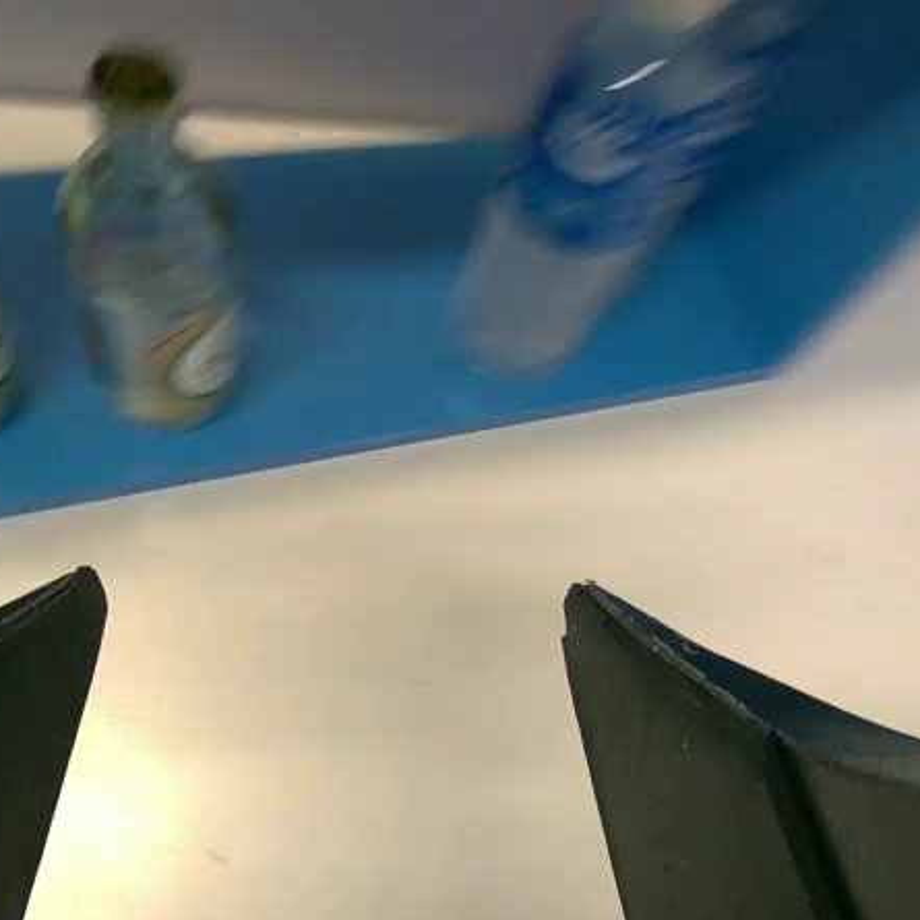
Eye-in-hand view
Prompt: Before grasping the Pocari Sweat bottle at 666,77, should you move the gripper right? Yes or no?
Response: Yes

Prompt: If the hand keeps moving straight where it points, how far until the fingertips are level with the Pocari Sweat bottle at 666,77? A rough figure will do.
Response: About 21 cm

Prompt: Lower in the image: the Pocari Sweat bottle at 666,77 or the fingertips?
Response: The fingertips

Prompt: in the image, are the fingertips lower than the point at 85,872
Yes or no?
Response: No

